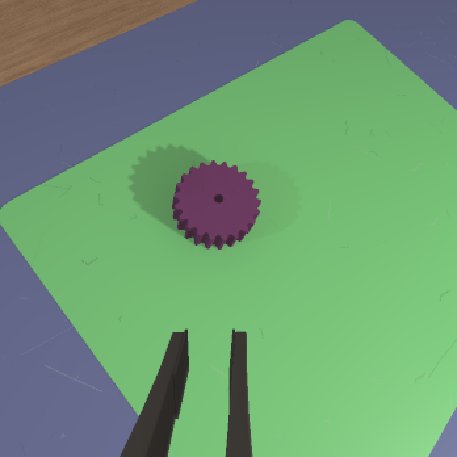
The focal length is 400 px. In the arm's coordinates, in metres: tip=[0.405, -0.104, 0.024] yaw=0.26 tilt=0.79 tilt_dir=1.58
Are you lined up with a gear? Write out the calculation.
Gear: at (212, 214)
Going straight down, the gripper lands at: (182, 369)
Error right in the picture ≈ 0.008 m
Error up in the picture ≈ 0.078 m
Picture right, in the arm's axes = (cos(yaw), sin(yaw)) = (cos(0.26), sin(0.26)) = (0.966, 0.257)
Picture up, in the arm's axes = (-sin(yaw), cos(yaw)) = (-0.257, 0.966)
Move = error right × picture right + error up × picture up = 0.008 × (0.966, 0.257) + 0.078 × (-0.257, 0.966) = (-0.012, 0.077) m
Target = tip + move = (0.405, -0.104) + (-0.012, 0.077) = (0.393, -0.027) m
Distance to move = √((-0.012)² + 0.077²) = 0.078 m
Lined up (within 0.02 m)? 0.078 ≥ 0.02, so no
